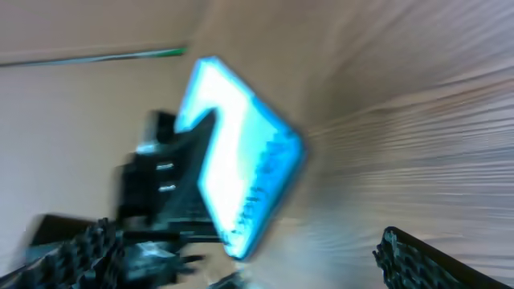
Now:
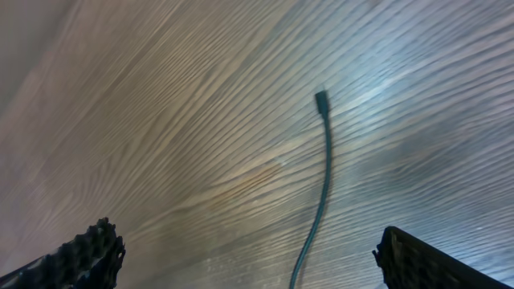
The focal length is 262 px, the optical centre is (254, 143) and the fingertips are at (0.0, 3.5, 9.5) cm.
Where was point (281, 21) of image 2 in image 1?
out of view
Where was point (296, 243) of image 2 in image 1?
out of view
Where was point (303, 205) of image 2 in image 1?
out of view
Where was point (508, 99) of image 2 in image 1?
out of view
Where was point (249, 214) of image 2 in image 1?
[486, 127]
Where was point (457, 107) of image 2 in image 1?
out of view
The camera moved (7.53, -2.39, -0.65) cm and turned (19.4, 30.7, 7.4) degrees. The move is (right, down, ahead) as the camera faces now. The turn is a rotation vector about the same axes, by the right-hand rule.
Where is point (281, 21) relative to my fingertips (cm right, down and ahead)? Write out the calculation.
In image 1: out of view, so can't triangulate
Estimated depth ≈ 26.7 cm
Right of the camera = (x - centre x) × depth / focal length = (281 - 254) × 26.7 / 262 = 2.8 cm
Down from the camera = (y - centre y) × depth / focal length = (21 - 143) × 26.7 / 262 = -12.4 cm
Offset = (right, down, depth) - fingertips = (2.8, -12.4, 26.7) - (0.0, 3.5, 9.5) = (2.8, -15.9, 17.2) cm
Between the fingers? no
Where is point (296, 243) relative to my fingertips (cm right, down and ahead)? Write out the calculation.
In image 1: out of view, so can't triangulate
Estimated depth ≈ 28.0 cm
Right of the camera = (x - centre x) × depth / focal length = (296 - 254) × 28.0 / 262 = 4.5 cm
Down from the camera = (y - centre y) × depth / focal length = (243 - 143) × 28.0 / 262 = 10.7 cm
Offset = (right, down, depth) - fingertips = (4.5, 10.7, 28.0) - (0.0, 3.5, 9.5) = (4.5, 7.2, 18.5) cm
Between the fingers? no
